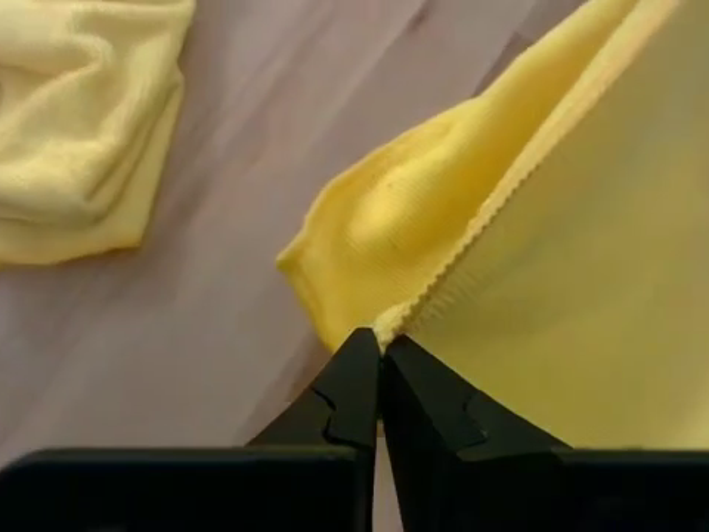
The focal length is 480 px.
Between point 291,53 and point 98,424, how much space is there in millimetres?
172

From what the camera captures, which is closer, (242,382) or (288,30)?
(242,382)

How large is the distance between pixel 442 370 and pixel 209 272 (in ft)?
0.417

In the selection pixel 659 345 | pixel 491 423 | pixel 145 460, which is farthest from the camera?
pixel 659 345

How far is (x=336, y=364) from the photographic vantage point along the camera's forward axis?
84 mm

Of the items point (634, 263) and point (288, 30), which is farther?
point (288, 30)

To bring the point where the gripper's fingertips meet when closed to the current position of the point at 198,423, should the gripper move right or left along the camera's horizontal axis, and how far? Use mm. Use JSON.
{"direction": "left", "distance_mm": 64}

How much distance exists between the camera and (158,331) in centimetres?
17.8

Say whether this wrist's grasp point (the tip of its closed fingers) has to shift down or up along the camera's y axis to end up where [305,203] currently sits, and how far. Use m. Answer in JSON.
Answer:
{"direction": "up", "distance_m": 0.046}

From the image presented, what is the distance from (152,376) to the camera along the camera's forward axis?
0.572 ft

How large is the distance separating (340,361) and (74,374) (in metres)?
0.133

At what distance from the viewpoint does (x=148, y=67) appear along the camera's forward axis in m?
0.180

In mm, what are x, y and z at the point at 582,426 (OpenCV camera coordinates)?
(86, 60, 180)

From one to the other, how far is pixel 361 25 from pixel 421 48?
0.030 m

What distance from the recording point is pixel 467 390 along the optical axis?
74mm

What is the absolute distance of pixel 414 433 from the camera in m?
0.074

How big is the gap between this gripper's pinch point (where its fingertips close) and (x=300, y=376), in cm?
8.1

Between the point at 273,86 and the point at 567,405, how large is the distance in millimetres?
176

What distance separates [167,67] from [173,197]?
5.0 centimetres

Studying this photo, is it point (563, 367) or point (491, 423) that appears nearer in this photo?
point (491, 423)

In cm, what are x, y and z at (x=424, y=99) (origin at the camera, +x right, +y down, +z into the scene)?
(3.2, -7.6, 21.9)

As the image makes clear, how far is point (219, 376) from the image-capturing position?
0.178 m

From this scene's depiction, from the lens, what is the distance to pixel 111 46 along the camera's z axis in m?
0.178

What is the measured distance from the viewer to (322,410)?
0.066 m

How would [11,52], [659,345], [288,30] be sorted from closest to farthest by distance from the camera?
[11,52]
[659,345]
[288,30]

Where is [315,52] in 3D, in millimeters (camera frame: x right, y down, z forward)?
(-18, -97, 217)

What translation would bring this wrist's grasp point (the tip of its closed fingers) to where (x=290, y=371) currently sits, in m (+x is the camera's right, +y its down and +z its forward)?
(-0.032, 0.020, 0.072)
